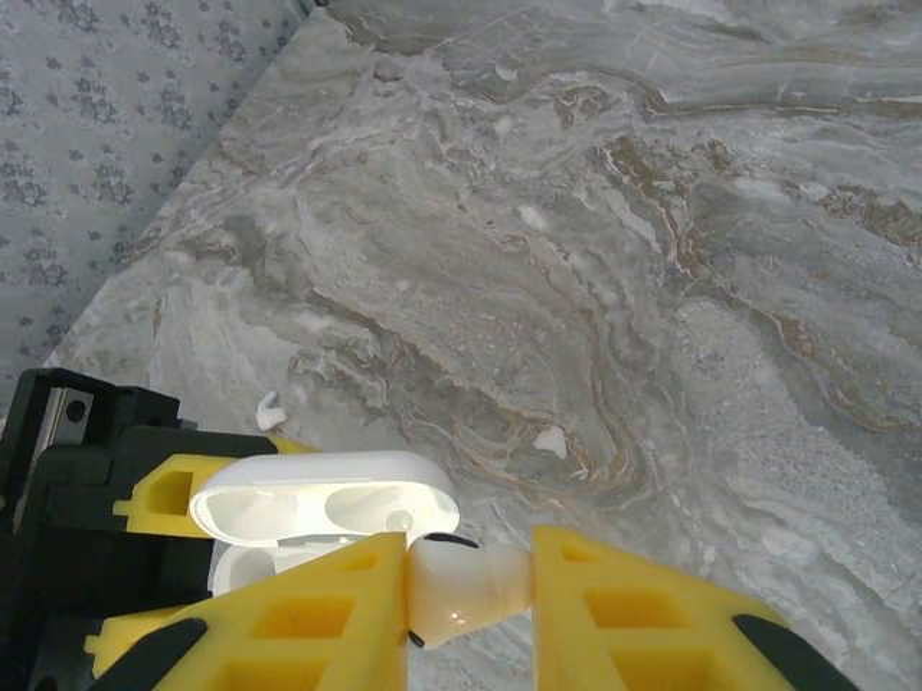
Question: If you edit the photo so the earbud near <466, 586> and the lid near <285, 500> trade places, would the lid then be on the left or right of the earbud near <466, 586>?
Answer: right

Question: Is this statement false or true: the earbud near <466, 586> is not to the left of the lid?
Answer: true

